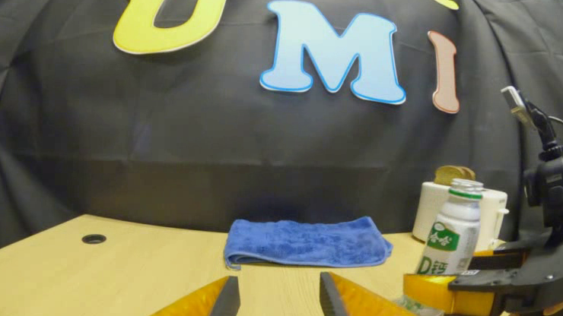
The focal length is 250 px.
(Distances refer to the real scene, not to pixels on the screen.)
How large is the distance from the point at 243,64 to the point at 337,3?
388mm

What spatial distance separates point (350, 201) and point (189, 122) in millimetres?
458

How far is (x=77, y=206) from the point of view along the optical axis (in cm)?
50.0

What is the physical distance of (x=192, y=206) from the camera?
1.804 ft

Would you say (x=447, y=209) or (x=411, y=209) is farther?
(x=411, y=209)

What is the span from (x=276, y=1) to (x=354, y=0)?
253mm

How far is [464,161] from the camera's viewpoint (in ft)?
2.111

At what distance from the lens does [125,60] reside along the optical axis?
1.583 feet

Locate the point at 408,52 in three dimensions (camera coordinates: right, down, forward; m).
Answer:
(0.390, -0.375, 0.600)

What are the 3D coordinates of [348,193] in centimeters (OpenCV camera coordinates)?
(17.1, 10.2, 59.5)

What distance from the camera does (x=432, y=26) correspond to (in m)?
0.612

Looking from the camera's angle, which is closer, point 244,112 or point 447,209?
point 447,209

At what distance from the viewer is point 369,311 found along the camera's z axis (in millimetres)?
87

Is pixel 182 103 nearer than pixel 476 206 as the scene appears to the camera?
No

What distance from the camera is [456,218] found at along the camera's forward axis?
19.9cm

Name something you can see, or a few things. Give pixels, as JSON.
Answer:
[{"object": "wood-grain table", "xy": [55, 282]}]

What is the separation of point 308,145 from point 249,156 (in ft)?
0.469

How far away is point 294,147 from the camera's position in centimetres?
57.0
